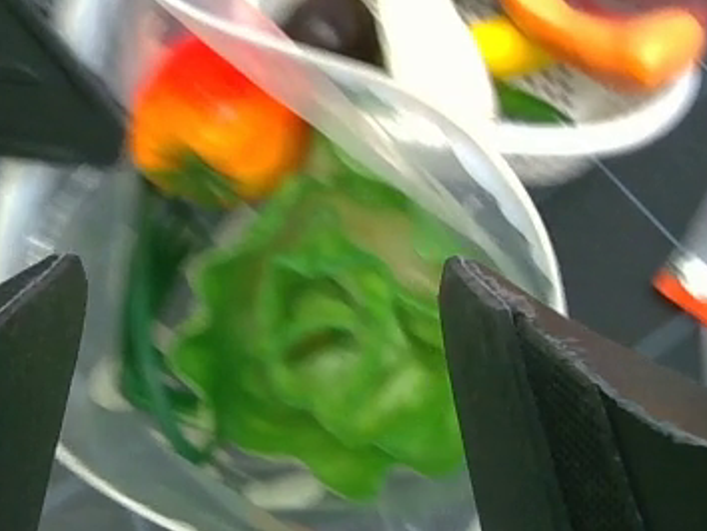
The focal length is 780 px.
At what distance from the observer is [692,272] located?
44.3 cm

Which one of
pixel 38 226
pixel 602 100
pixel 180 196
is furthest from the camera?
pixel 602 100

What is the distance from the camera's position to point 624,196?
46.9 cm

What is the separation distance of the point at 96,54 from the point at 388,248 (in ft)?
0.427

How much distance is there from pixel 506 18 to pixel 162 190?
25.3 centimetres

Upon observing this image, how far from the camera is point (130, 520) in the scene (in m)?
0.380

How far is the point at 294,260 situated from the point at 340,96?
0.092m

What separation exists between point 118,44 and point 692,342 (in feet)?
1.137

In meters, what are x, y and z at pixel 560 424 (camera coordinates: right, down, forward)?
(0.023, 0.018, 0.094)

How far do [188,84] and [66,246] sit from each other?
0.306 feet

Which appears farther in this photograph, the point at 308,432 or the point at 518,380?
the point at 308,432

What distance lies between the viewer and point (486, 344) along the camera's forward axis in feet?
0.408

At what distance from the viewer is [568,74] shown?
1.619ft

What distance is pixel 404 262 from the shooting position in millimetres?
288

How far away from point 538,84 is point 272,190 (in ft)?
0.827

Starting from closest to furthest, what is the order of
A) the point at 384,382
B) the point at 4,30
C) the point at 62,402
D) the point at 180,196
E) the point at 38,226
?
the point at 62,402 → the point at 4,30 → the point at 38,226 → the point at 384,382 → the point at 180,196

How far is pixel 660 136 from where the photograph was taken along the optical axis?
486mm

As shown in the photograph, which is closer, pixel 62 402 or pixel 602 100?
pixel 62 402

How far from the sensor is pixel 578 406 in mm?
91

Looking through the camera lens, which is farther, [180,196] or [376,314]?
[180,196]

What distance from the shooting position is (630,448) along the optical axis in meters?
0.078

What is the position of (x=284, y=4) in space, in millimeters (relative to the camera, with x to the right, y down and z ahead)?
(-41, -154, 450)

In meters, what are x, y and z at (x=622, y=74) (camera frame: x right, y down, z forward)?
(0.122, -0.087, 0.363)
